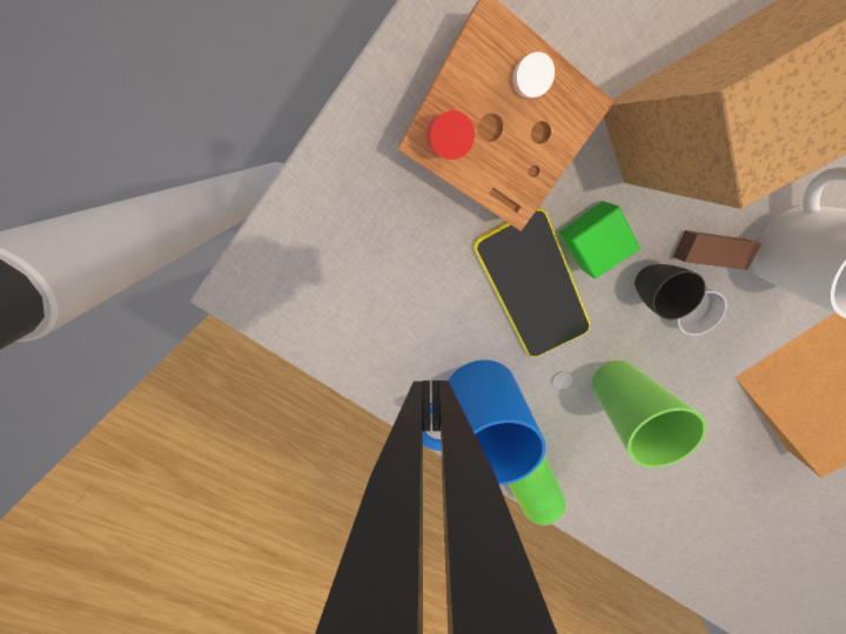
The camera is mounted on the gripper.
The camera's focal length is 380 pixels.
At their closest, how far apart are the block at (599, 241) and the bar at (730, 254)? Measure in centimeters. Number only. 5.5
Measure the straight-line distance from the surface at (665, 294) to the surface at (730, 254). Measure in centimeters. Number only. 6.1
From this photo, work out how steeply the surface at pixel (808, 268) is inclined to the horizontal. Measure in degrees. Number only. 88
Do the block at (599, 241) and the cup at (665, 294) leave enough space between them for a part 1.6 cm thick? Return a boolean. true
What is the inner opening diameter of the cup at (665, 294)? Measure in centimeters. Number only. 4.4
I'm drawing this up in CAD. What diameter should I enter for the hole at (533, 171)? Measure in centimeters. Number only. 0.8
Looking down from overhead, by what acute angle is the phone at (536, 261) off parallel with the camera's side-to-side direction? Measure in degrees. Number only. 61
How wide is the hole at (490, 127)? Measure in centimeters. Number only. 1.7
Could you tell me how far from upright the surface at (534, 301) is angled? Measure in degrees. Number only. 90
